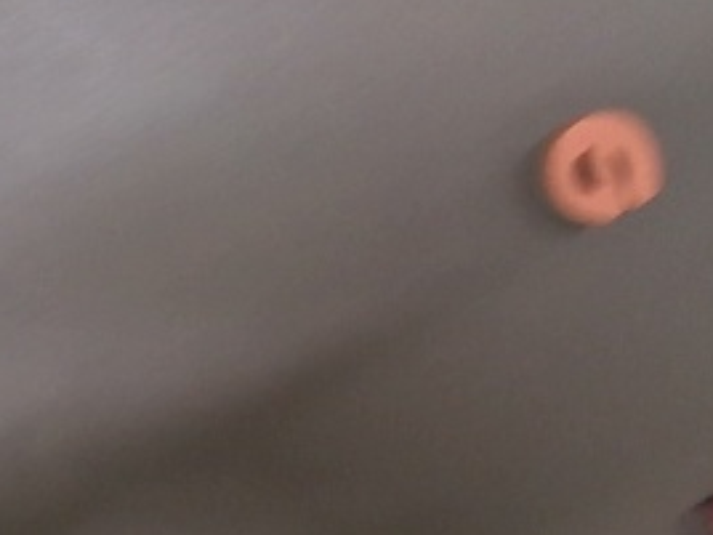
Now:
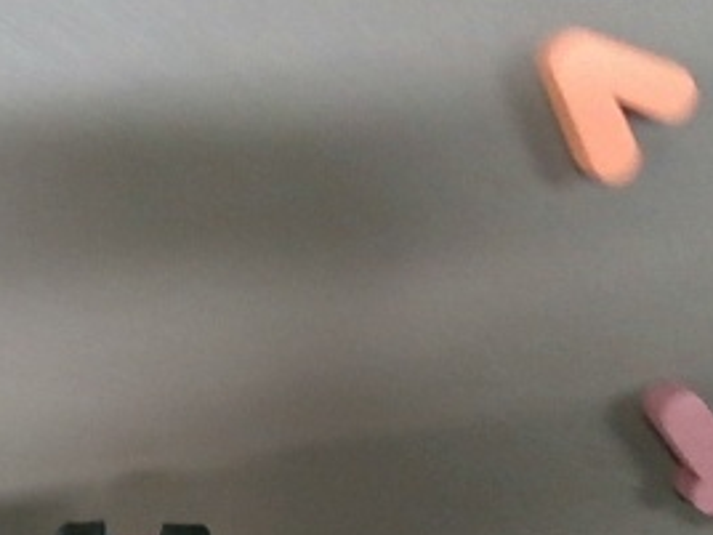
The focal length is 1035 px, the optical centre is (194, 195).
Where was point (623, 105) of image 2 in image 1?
out of view
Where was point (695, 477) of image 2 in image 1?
out of view
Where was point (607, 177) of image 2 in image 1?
out of view
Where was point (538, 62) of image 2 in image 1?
out of view
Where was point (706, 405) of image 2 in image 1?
out of view
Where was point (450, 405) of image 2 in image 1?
out of view
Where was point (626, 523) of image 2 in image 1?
out of view
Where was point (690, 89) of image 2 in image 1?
out of view
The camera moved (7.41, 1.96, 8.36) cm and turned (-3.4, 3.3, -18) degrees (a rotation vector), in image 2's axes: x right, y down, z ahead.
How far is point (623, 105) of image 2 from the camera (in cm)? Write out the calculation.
Same point in image 1: out of view, so can't triangulate
Depth by eye ≈ 17.4 cm
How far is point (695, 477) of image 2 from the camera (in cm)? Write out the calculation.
Same point in image 1: out of view, so can't triangulate
Depth by eye ≈ 18.5 cm
